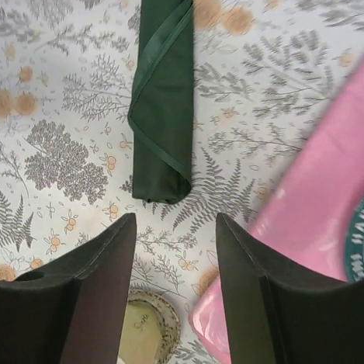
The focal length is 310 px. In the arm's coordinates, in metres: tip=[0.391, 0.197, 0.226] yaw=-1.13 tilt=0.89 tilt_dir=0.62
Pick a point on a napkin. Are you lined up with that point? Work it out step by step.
Napkin: at (168, 115)
Spot straight below the gripper: (216, 198)
Error right in the picture ≈ -0.047 m
Error up in the picture ≈ 0.088 m
Picture right, in the arm's axes = (cos(yaw), sin(yaw)) = (cos(-1.13), sin(-1.13)) = (0.427, -0.904)
Picture up, in the arm's axes = (-sin(yaw), cos(yaw)) = (0.904, 0.427)
Move = error right × picture right + error up × picture up = -0.047 × (0.427, -0.904) + 0.088 × (0.904, 0.427) = (0.059, 0.080) m
Target = tip + move = (0.391, 0.197) + (0.059, 0.080) = (0.450, 0.277) m
Length of the move = √(0.059² + 0.080²) = 0.099 m
Lined up (within 0.02 m)? 0.099 ≥ 0.02, so no
